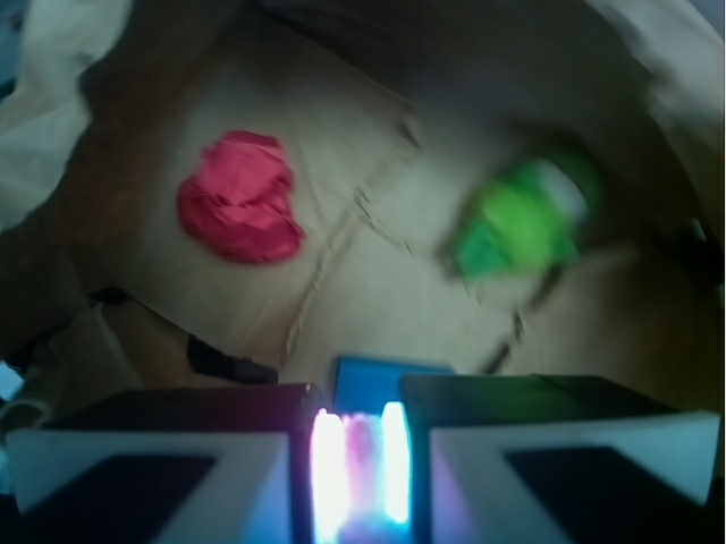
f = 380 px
<question>what depth is the point at 535,255 at
Report lengths in inches.</question>
<answer>Around 6.5 inches.</answer>
<question>I'd like to know the distance between the green-and-yellow plush toy located at 516,221 and the point at 179,25. Report lengths in inches.</question>
<answer>I get 6.1 inches.</answer>
<question>Say the depth of the green-and-yellow plush toy located at 516,221. Report lengths in inches.</question>
<answer>It's 6.3 inches away.</answer>
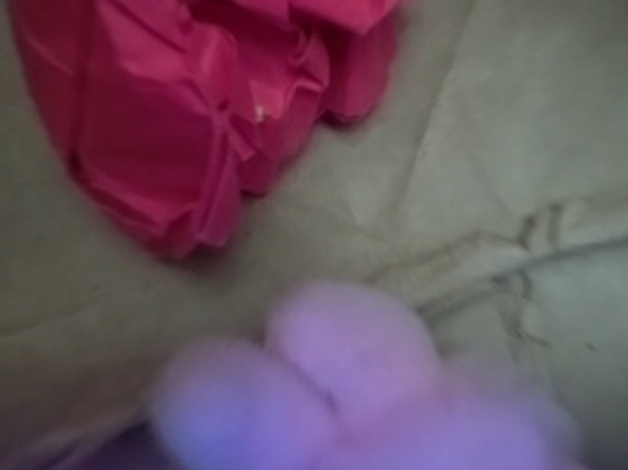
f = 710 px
<question>what depth is the point at 580,5 at
Report lengths in inches.</question>
<answer>Around 4.1 inches.</answer>
<question>I'd like to know the distance between the point at 209,409 and the point at 164,26. Report lengths in inches.</question>
<answer>I get 1.6 inches.</answer>
<question>Say the depth of the point at 209,337. Report lengths in inches.</question>
<answer>It's 4.1 inches away.</answer>
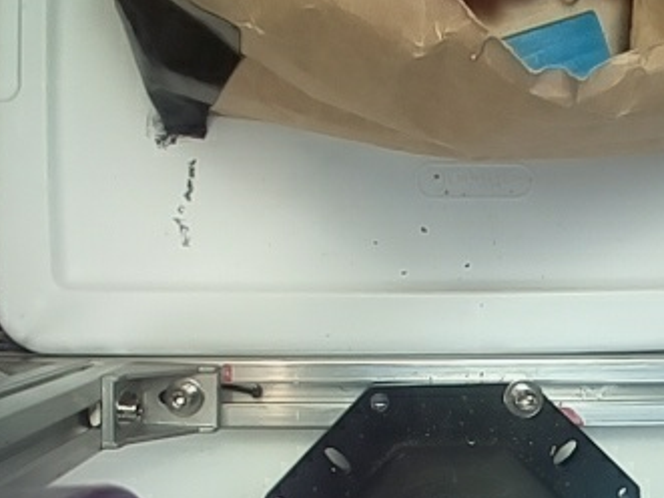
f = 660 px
<question>what depth is the aluminium rail located at 626,390 at
Report lengths in inches.</question>
<answer>Around 10.9 inches.</answer>
<question>I'd like to know the distance between the white board located at 446,256 and the aluminium rail located at 626,390. Report lengths in inches.</question>
<answer>I get 3.9 inches.</answer>
<question>Say the depth of the white board located at 446,256. Report lengths in inches.</question>
<answer>It's 11.3 inches away.</answer>
